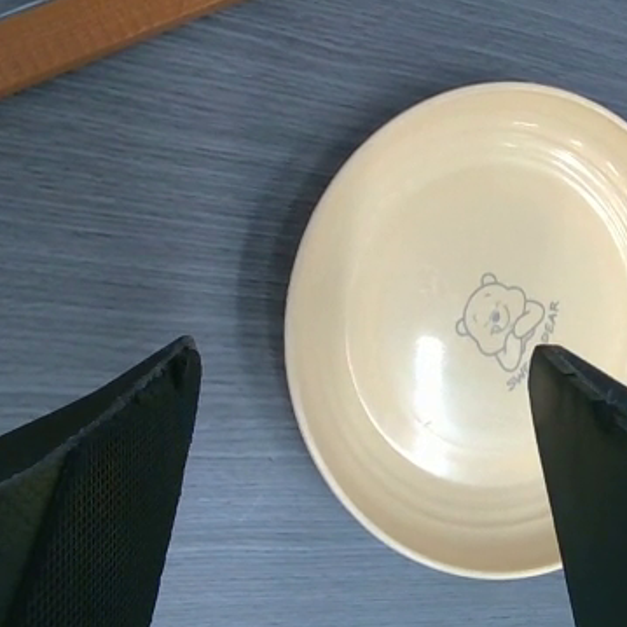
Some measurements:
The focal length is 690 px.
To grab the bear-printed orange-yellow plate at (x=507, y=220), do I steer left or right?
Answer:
Going by the photo, right.
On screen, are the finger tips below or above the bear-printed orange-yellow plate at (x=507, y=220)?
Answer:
The finger tips appear below the bear-printed orange-yellow plate at (x=507, y=220) in the camera image.
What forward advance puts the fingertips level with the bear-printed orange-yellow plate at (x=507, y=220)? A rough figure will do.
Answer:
5 in more.
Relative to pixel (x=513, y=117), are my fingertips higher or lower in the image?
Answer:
In the image, the fingertips appear lower than pixel (x=513, y=117).
